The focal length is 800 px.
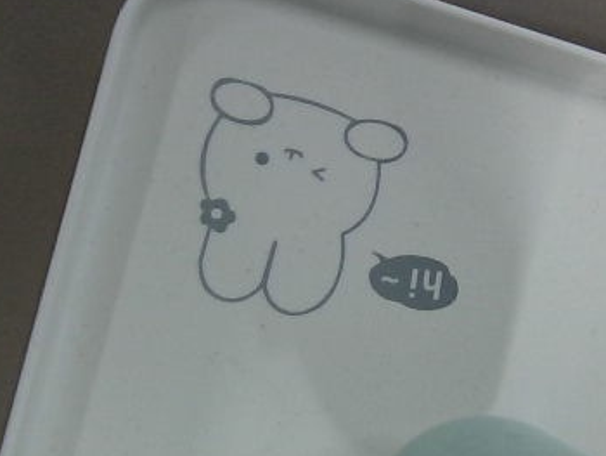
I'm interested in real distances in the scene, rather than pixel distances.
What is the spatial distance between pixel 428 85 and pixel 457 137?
0.017 meters

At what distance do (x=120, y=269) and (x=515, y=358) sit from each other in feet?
0.391

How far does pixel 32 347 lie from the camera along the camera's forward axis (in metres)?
0.218

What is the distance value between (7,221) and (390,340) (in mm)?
112

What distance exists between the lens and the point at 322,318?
0.230 metres

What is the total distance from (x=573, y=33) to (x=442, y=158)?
2.15 inches

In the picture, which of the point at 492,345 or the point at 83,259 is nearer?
the point at 83,259

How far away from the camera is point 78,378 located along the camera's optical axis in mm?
221

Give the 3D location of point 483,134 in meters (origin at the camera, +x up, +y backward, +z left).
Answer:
(0.027, -0.229, -0.052)

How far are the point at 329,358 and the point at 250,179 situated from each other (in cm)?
5.7

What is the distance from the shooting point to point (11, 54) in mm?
212

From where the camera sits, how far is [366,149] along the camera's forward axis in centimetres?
22.5

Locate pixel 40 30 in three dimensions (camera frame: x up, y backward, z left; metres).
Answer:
(0.053, -0.212, 0.070)

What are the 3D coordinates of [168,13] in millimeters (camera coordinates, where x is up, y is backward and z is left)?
(57, -211, 36)

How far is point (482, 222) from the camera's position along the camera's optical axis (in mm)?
233

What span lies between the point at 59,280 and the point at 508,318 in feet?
0.425

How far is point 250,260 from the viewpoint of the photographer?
224 mm

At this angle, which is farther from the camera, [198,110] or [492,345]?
[492,345]

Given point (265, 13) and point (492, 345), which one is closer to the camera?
point (265, 13)

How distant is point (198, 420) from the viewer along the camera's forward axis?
22.8cm

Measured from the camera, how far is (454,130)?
0.747 ft
